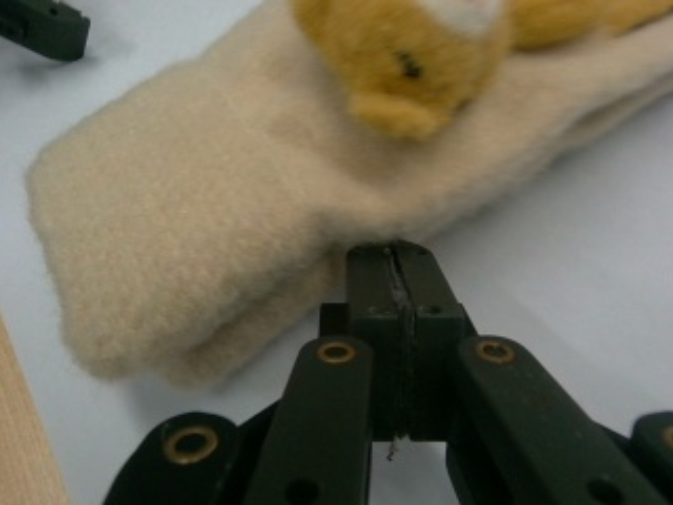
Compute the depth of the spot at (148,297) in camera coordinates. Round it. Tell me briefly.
Approximately 4 inches.
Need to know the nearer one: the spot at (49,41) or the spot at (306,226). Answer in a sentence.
The closer one is the spot at (306,226).
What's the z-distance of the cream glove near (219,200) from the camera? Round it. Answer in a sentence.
It's roughly 4 inches from the lens.
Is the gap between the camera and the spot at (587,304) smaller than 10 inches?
Yes.
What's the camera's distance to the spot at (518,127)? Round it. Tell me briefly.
Maybe 5 inches.
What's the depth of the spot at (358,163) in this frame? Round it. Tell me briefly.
Around 5 inches.
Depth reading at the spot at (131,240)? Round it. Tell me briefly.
About 4 inches from the camera.
